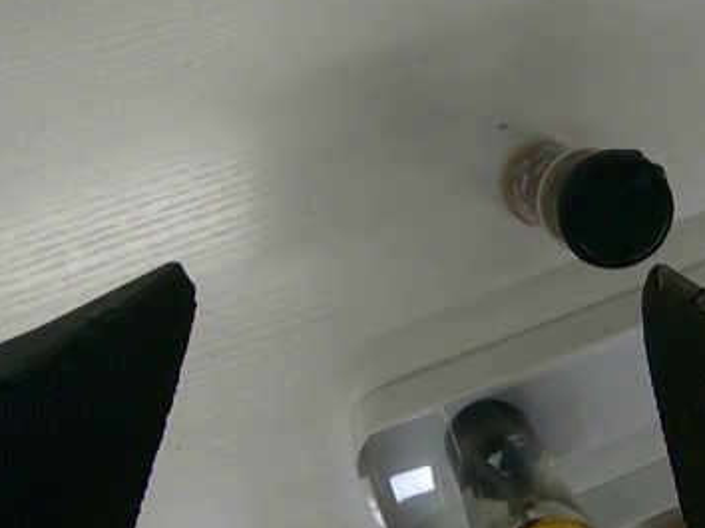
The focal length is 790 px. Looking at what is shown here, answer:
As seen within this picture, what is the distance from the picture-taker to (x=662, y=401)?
0.424 ft

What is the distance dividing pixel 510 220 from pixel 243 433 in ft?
0.517

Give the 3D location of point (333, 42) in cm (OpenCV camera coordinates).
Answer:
(-0.8, -9.8, 34.4)

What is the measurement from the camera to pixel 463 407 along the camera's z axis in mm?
374

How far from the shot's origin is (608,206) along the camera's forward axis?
25.6 cm

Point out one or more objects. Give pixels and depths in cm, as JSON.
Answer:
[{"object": "short dark bottle", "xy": [614, 206], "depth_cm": 25.6}]

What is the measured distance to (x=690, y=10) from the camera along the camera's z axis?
0.345 metres

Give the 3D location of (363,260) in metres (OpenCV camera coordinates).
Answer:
(0.006, -0.002, 0.363)

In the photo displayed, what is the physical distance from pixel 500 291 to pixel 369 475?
10.3cm

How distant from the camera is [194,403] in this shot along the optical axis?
37.3 cm

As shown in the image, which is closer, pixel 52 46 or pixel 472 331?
pixel 52 46

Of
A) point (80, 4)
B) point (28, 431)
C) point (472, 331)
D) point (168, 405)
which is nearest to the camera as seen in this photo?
point (28, 431)

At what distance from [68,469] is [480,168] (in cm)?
27.5

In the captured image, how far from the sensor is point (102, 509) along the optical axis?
0.119m

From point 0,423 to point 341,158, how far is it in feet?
0.890

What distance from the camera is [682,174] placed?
359 millimetres

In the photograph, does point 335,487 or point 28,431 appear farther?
point 335,487

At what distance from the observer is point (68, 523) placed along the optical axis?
10.9cm
